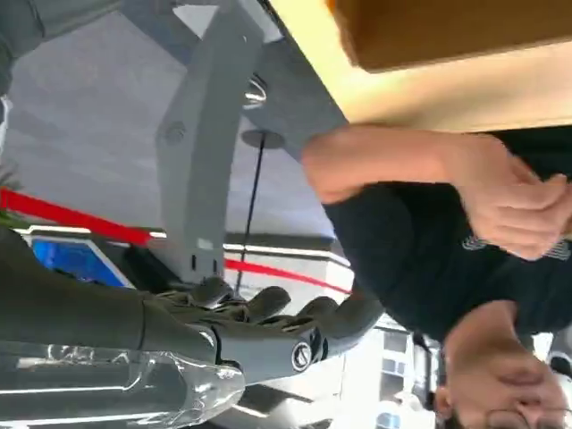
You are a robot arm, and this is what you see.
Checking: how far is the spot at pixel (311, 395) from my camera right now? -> approximately 537cm
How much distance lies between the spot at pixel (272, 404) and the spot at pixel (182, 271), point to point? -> approximately 505cm
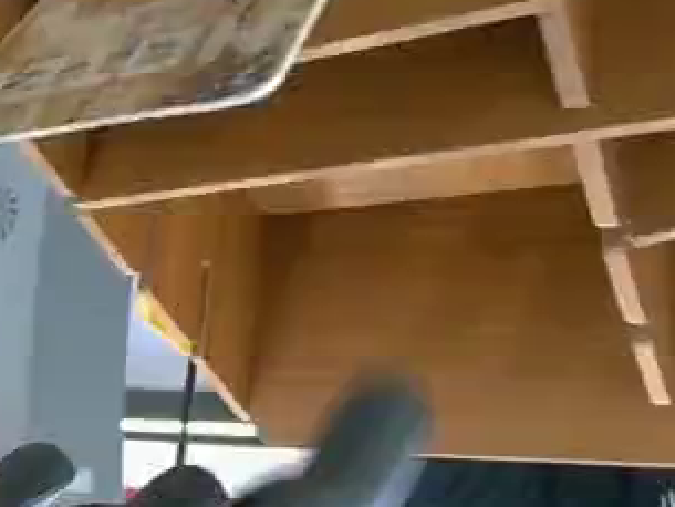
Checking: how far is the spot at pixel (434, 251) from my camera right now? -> approximately 25cm
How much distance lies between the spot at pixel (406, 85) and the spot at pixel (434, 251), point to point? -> approximately 8cm
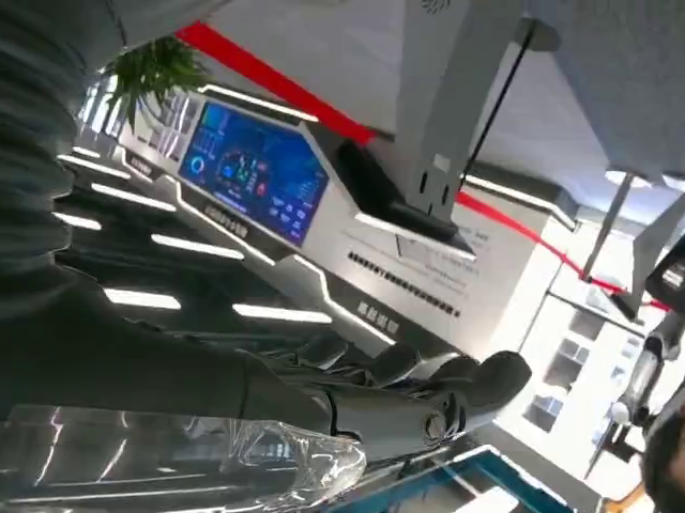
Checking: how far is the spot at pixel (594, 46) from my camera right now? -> approximately 197cm
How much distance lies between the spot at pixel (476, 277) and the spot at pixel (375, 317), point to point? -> approximately 164cm
